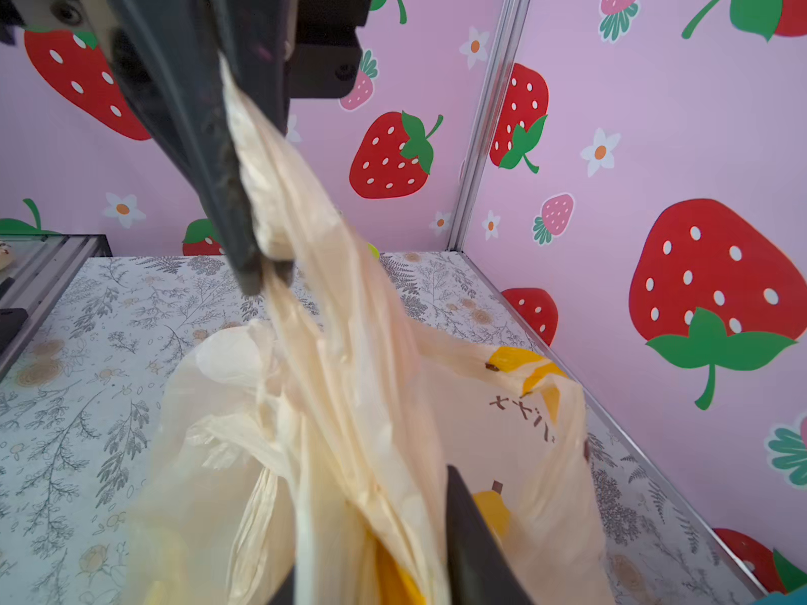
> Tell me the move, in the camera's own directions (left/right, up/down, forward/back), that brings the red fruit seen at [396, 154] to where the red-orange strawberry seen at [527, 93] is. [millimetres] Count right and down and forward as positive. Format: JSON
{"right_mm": 246, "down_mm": -77, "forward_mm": -79}
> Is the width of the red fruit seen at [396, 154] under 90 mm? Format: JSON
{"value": false}
